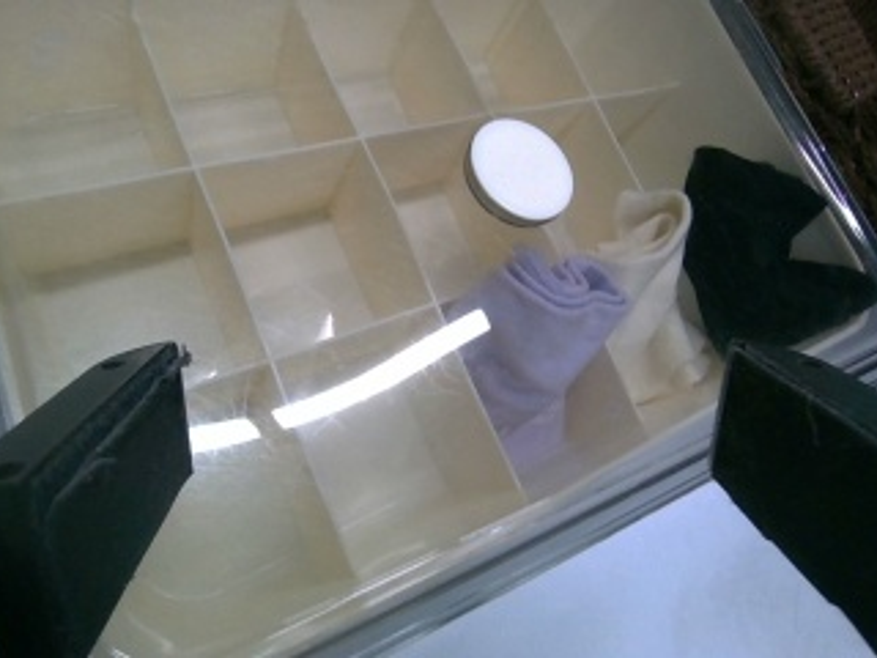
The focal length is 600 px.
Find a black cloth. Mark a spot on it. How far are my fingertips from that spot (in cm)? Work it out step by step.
Where the fingertips would meet: at (443, 368), depth ≈ 11.4 cm
Black cloth: at (768, 253), depth ≈ 22.6 cm
Ahead = object depth − fingertip depth = 22.6 − 11.4 = 11.2 cm
Right of the fingertips ≈ 13.4 cm
Down from the fingertips ≈ -3.6 cm
Total distance = √(ahead² + right² + down²) = √(11.2² + 13.4² + (-3.6)²) = 17.8 cm
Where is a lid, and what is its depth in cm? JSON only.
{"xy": [360, 248], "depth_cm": 22.8}
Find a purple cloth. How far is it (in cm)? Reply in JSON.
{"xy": [538, 330], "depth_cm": 18.0}
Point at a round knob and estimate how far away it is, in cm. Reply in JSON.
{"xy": [519, 171], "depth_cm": 18.0}
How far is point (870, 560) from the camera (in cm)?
6.7
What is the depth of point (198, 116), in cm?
23.9
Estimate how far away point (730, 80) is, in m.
0.257
